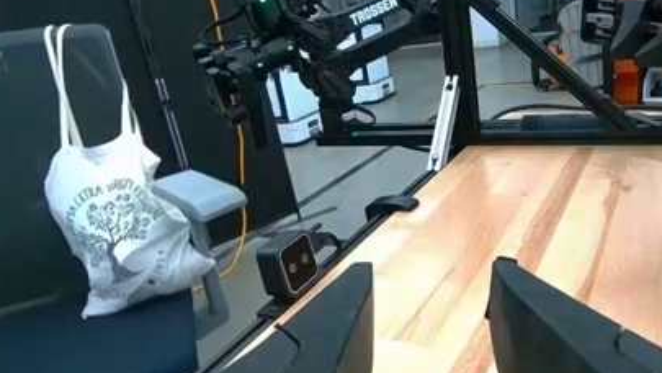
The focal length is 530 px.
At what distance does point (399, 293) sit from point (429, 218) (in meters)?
0.154

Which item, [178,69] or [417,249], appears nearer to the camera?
[417,249]

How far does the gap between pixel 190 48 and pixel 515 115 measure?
1.802 meters

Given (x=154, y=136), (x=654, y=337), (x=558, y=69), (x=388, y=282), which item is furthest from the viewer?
(x=154, y=136)

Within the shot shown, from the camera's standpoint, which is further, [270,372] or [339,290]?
[339,290]

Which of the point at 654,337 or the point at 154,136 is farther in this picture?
the point at 154,136

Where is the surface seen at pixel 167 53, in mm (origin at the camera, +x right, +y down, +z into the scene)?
(-678, -558, 2279)

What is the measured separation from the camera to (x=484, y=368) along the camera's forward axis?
34.1 cm

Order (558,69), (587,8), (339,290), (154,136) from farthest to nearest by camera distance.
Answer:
(154,136), (558,69), (587,8), (339,290)

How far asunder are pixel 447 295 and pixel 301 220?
256.2 centimetres

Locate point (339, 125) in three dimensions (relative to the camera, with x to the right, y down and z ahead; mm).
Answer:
(17, -108, 934)

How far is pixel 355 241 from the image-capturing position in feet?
1.882

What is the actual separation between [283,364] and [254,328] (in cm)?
40.7

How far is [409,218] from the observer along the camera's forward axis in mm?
600

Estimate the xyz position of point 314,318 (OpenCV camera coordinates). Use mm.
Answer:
(-2, 19, 78)

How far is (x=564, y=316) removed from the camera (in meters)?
0.074

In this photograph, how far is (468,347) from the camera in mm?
366

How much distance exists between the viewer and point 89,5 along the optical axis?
2.078 meters

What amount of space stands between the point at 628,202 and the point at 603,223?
5.5 cm

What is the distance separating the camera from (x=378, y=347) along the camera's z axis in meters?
0.390

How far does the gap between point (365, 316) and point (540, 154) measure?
68.9cm

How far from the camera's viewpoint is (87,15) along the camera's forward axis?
2.079 meters

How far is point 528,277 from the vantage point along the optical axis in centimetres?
9.1
